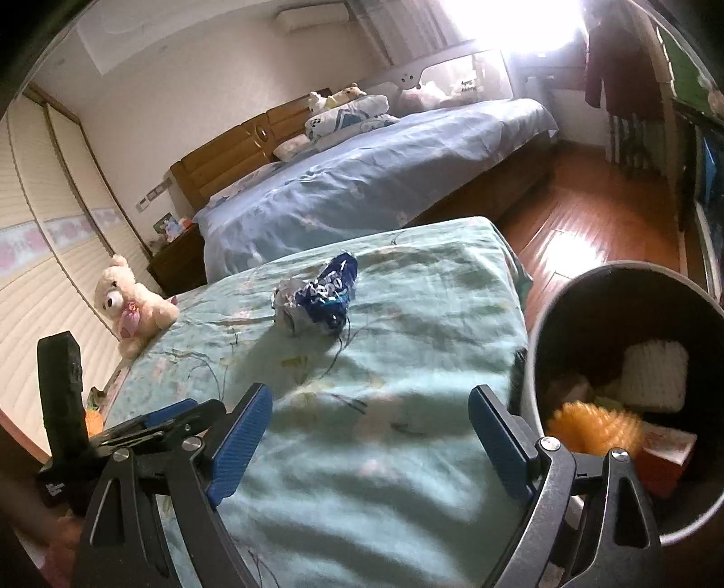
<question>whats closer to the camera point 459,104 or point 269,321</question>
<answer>point 269,321</answer>
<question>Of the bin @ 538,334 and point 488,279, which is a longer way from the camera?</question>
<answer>point 488,279</answer>
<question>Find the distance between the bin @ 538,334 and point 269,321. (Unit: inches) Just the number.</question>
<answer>11.4</answer>
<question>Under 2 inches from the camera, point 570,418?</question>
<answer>nope</answer>
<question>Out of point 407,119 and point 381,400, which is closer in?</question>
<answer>point 381,400</answer>
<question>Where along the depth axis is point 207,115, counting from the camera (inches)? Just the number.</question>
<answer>68.3</answer>
